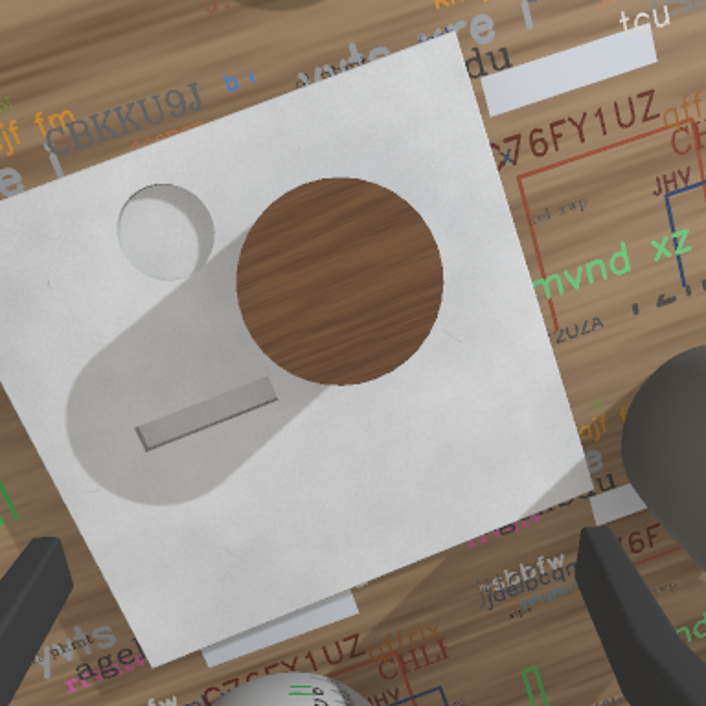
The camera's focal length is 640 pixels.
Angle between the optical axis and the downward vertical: 13 degrees
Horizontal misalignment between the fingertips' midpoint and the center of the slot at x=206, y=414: 3.1 cm
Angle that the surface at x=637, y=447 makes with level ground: 81 degrees
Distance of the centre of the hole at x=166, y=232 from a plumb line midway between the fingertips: 7.1 cm
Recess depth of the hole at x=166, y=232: 0.4 cm
